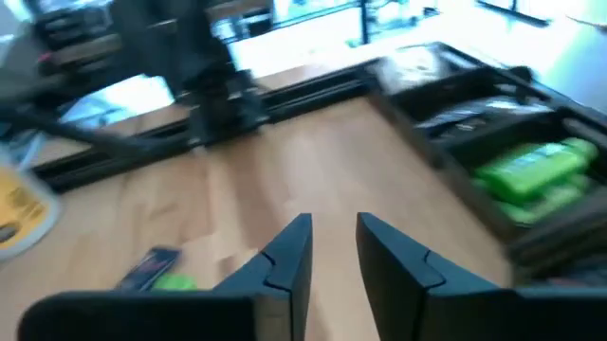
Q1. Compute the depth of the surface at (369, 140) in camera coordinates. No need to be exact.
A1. approximately 427 mm

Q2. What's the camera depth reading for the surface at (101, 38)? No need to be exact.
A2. approximately 254 mm

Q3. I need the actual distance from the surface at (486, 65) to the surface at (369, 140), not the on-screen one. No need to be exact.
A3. approximately 181 mm

